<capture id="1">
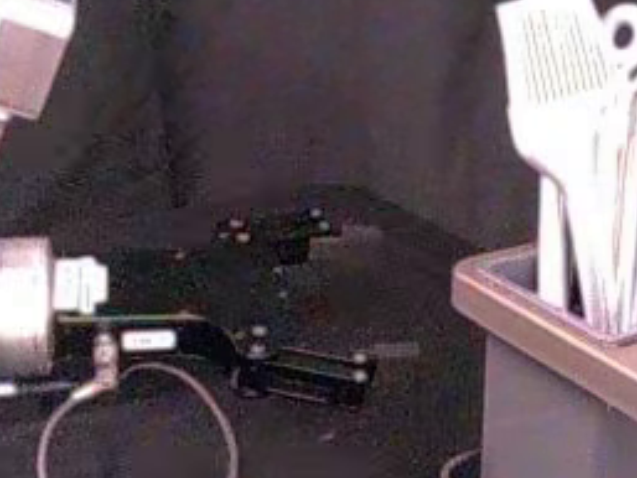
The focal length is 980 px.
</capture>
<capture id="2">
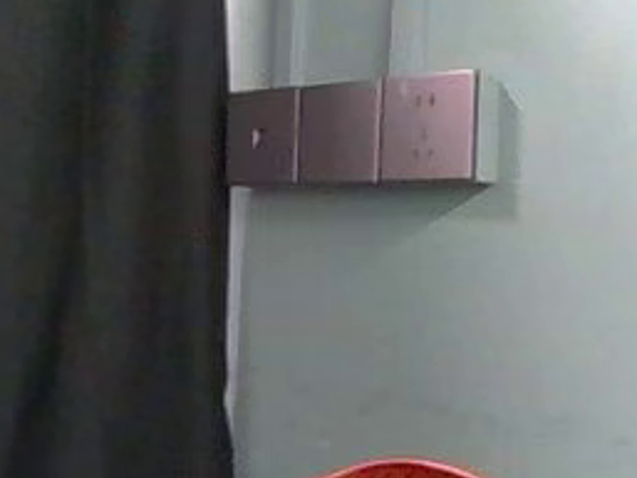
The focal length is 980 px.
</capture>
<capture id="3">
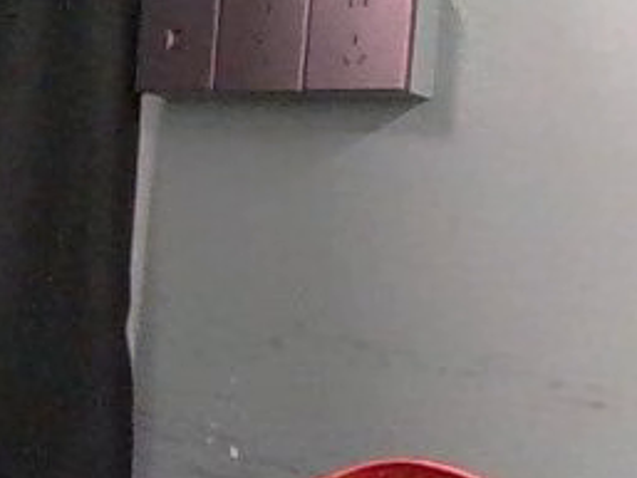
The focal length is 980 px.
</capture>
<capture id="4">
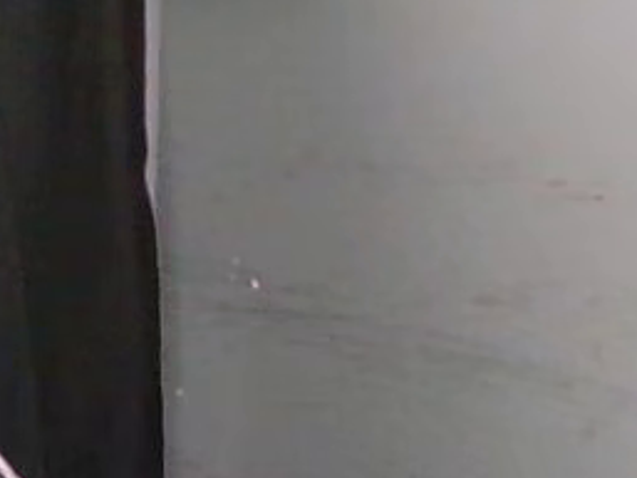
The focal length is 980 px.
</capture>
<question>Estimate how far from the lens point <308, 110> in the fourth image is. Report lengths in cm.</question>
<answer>81.8 centimeters.</answer>
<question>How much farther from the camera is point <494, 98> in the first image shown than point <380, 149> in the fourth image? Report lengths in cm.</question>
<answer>15.9 centimeters.</answer>
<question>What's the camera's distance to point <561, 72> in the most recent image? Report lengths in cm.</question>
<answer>69.1 centimeters.</answer>
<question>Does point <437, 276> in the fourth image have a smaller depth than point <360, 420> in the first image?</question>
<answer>No.</answer>
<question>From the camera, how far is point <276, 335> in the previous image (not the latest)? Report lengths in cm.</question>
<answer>79.8 centimeters.</answer>
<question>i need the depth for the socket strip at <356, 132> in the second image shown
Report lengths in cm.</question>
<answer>82.7 centimeters.</answer>
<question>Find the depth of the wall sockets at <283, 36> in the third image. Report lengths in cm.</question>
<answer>74.5 centimeters.</answer>
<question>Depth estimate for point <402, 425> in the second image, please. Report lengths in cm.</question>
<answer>84.0 centimeters.</answer>
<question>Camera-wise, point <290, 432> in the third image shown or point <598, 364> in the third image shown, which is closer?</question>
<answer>Point <598, 364> in the third image shown.</answer>
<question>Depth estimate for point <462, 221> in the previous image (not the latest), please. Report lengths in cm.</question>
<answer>70.6 centimeters.</answer>
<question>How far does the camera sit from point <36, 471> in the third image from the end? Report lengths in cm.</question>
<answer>87.5 centimeters.</answer>
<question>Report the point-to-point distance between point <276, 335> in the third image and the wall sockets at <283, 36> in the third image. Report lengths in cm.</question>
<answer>23.9 centimeters.</answer>
